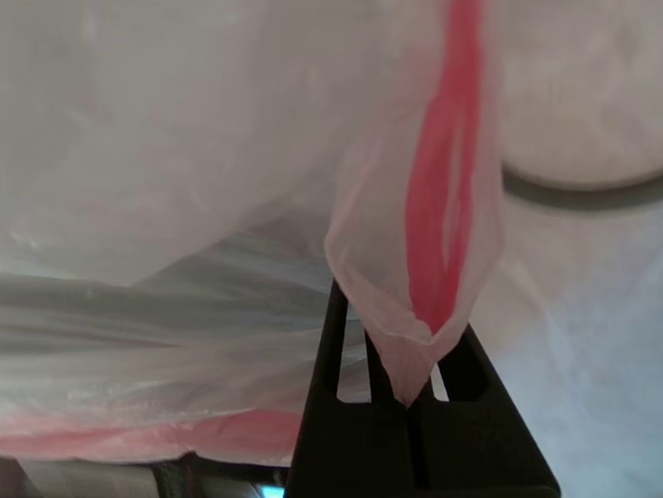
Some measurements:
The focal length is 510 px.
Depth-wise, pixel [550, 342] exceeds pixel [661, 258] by 3.4 inches.
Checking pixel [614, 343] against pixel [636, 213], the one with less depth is pixel [636, 213].
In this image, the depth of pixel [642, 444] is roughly 23.6 inches.
